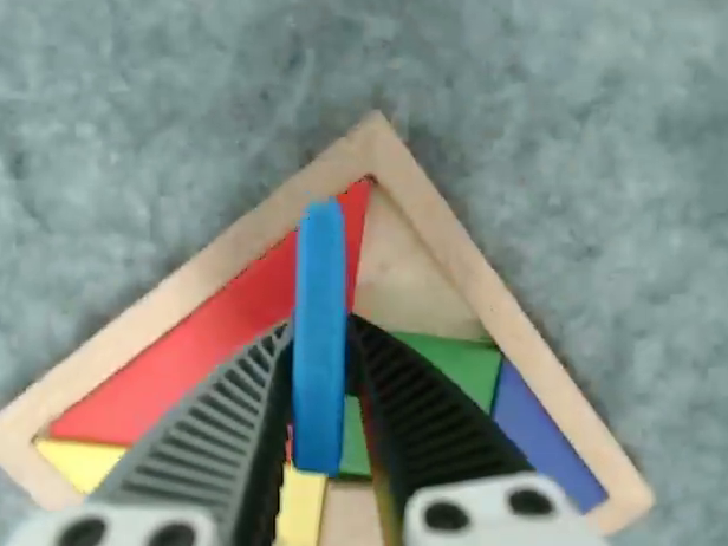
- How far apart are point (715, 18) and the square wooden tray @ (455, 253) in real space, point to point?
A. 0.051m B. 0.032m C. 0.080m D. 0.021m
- C
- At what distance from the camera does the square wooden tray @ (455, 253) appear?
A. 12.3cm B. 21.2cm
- A
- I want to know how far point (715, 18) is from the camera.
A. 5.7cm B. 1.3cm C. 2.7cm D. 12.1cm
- D
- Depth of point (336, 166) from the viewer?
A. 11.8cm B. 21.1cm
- A
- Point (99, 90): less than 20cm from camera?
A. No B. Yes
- B
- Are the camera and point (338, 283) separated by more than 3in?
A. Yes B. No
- A
